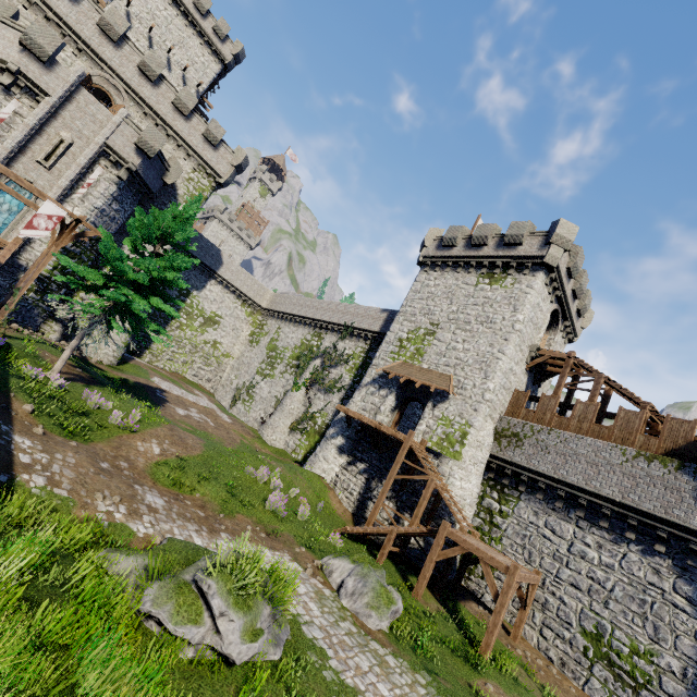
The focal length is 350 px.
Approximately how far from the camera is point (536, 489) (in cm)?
1886

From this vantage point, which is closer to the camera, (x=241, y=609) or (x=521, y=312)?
(x=241, y=609)

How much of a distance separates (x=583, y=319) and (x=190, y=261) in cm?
3020

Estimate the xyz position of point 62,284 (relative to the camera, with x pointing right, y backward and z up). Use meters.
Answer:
(-20.96, -25.55, 4.67)

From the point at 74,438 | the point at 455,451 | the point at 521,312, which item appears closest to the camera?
the point at 74,438

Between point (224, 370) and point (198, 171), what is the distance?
78.2 ft

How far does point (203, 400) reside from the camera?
3506cm

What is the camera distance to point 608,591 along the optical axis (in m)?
14.7

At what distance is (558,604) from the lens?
15.7 m

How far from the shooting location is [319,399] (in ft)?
110

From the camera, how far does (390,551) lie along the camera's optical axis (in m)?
19.0

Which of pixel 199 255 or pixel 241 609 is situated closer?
pixel 241 609

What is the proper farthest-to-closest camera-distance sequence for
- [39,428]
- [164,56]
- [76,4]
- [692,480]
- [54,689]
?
[164,56] > [76,4] > [692,480] > [39,428] > [54,689]

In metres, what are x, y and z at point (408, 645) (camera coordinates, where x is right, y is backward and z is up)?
(1.90, -10.93, -9.31)

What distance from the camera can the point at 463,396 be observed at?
21781 millimetres

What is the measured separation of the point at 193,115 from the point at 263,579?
36399 millimetres

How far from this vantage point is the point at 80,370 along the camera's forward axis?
63.3ft

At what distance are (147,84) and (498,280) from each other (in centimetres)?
3159

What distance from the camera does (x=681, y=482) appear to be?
14414 mm

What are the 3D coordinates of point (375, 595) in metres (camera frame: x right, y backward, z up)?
(0.89, -11.59, -8.21)

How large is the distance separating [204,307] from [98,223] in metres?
17.6

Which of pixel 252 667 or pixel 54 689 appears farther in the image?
pixel 252 667

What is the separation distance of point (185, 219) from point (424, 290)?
1783cm
